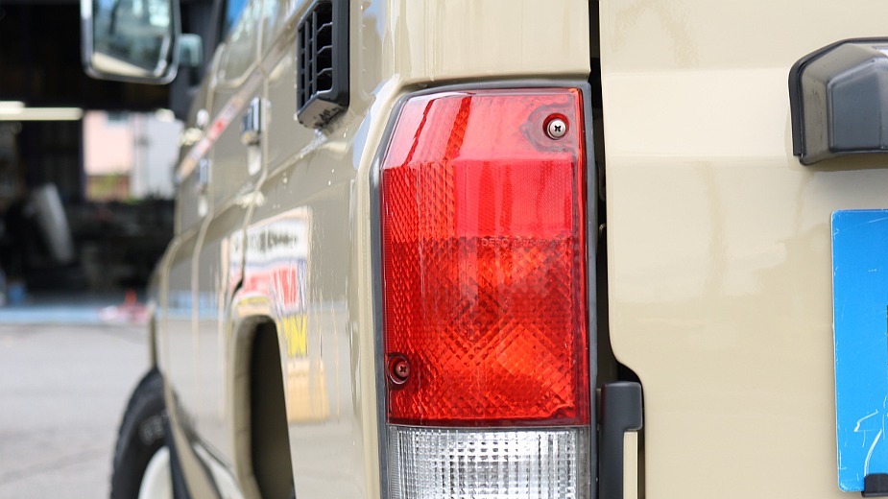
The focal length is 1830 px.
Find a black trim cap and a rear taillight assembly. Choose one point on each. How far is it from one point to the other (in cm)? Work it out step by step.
Black trim cap: at (843, 103), depth ≈ 115.5 cm
Rear taillight assembly: at (489, 370), depth ≈ 120.0 cm
Offset across the image ≈ 28.0 cm
Depth offset = 120.0 − 115.5 = 4.5 cm
Total distance = √(offset across the image² + depth offset²) = √(28.0² + 4.5²) = 28.4 cm
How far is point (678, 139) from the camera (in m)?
1.20
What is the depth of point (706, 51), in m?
1.21
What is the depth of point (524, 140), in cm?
119.0
